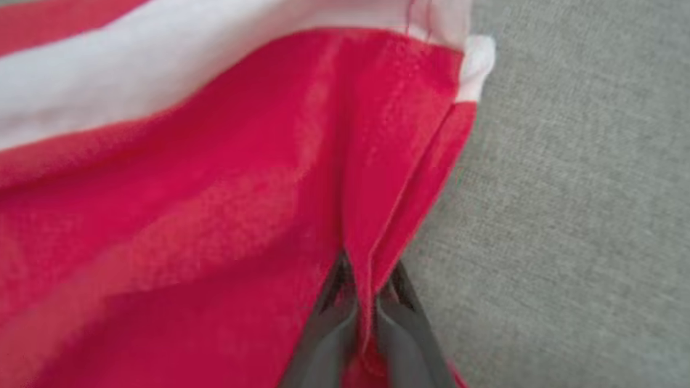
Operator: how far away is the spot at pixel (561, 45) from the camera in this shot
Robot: 10.8 centimeters
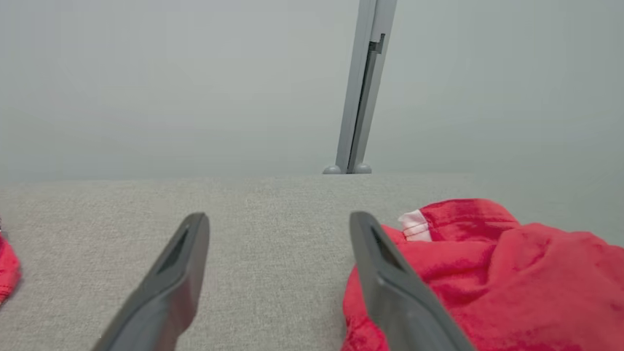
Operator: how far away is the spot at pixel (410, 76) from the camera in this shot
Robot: 74.1 centimeters
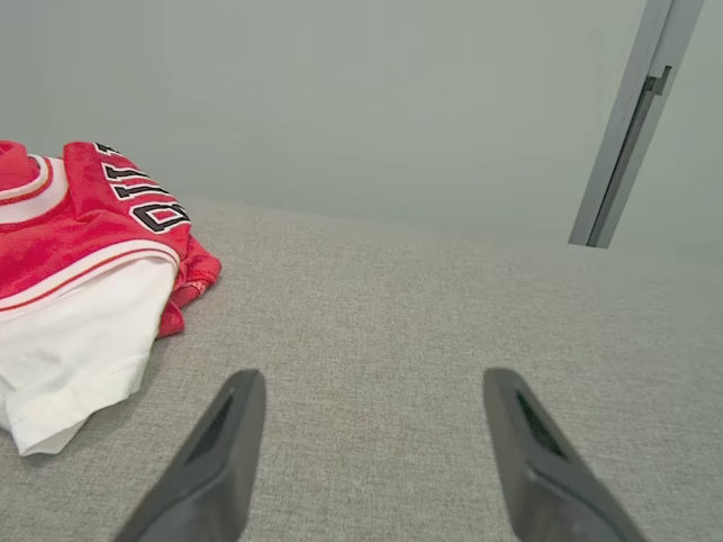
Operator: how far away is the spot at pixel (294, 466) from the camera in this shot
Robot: 22.2 centimeters
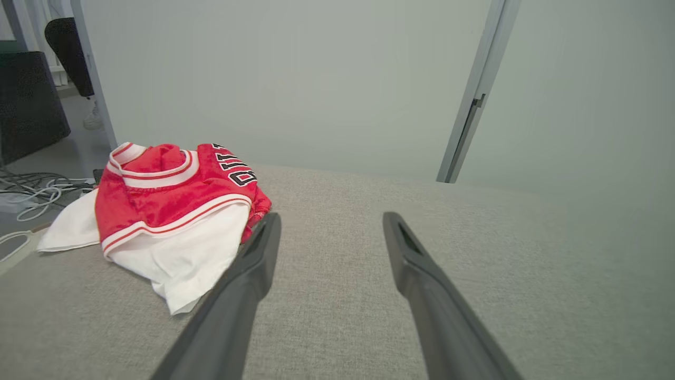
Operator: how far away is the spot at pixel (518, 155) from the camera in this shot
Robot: 76.1 centimeters
